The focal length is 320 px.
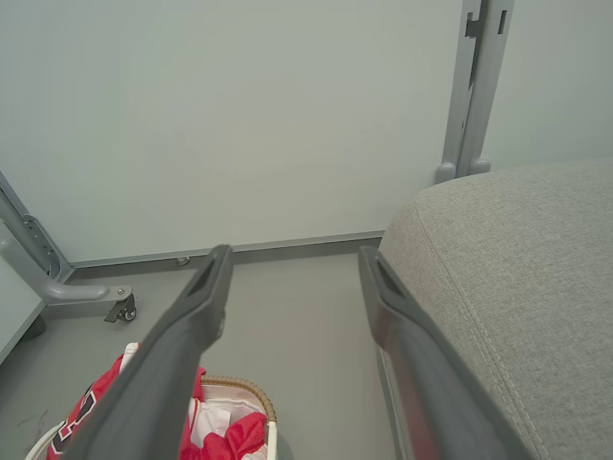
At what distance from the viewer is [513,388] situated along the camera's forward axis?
0.211 meters

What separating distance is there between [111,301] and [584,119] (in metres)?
1.062

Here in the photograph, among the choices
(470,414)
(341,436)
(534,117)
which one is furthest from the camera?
(534,117)

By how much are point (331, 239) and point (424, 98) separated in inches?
14.26

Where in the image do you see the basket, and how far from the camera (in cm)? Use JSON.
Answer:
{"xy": [241, 389], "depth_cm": 41.6}

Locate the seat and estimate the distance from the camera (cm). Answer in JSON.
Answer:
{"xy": [546, 281], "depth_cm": 25.0}

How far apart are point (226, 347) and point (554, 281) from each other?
56.0cm

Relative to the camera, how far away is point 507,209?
326 millimetres

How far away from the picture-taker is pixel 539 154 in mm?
665

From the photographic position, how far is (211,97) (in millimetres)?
571

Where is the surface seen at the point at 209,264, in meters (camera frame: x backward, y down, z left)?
(-0.097, 0.011, 0.031)

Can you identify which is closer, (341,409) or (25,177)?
(341,409)

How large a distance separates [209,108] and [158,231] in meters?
0.336

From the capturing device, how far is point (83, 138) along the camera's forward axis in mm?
599

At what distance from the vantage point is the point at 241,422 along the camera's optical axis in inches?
15.67

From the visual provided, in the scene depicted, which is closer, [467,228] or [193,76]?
[467,228]

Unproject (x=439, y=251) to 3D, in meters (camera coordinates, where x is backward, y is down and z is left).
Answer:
(-0.324, 0.022, -0.133)

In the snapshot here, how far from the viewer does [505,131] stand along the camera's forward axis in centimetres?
63.5

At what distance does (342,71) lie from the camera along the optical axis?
1.836 feet
